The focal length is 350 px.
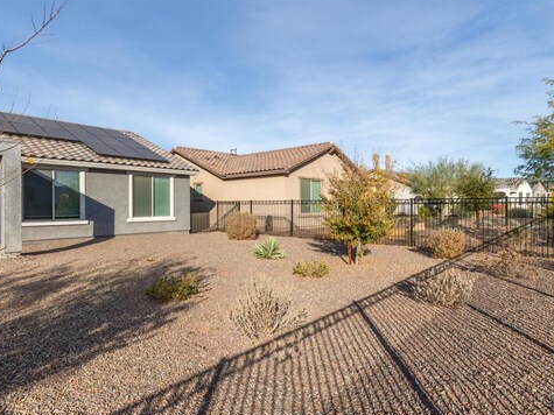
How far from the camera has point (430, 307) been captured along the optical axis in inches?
257

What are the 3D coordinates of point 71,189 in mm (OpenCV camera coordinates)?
(-7973, -697, 13323)

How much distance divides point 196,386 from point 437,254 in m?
9.91

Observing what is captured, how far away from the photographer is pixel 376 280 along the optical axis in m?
8.55

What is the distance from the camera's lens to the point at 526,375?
3.85 metres

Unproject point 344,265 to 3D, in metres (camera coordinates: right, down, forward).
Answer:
(1.95, 1.67, 10.27)

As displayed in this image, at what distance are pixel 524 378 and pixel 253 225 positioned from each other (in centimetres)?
1326

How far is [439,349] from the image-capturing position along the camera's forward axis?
463 centimetres

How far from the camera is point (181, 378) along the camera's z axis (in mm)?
3886

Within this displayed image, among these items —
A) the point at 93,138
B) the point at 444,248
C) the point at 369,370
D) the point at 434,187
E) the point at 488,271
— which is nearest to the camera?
the point at 369,370

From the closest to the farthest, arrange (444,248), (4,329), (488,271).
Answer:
(4,329), (488,271), (444,248)

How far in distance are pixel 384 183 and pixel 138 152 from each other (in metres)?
11.6

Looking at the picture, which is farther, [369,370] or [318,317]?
[318,317]

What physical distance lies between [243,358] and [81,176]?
12.0 m

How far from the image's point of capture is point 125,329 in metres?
5.22

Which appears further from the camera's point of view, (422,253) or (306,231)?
(306,231)

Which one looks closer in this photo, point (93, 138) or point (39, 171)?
point (39, 171)

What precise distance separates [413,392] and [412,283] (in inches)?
190

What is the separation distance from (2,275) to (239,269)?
18.6 ft

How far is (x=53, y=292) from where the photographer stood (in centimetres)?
692

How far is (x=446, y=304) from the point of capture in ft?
21.5

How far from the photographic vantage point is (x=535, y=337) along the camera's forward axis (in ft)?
16.2

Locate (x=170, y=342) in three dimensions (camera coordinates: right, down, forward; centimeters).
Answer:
(-147, 186, 482)
